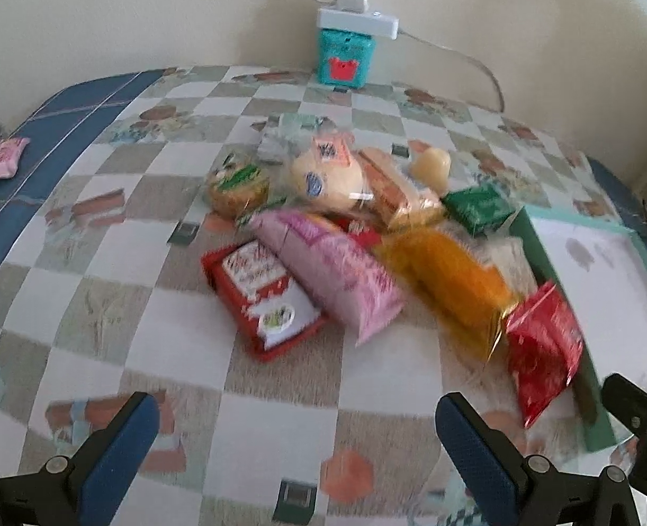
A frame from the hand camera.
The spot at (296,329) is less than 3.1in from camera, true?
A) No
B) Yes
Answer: A)
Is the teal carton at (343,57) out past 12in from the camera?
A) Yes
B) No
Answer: A)
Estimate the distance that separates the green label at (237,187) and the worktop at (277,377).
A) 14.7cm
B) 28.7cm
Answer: A)
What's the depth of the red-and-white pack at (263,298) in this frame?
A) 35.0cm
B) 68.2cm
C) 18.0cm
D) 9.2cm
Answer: C)
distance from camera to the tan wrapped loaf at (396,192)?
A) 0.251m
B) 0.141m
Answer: A)
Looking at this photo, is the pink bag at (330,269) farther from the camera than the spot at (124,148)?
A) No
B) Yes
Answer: A)
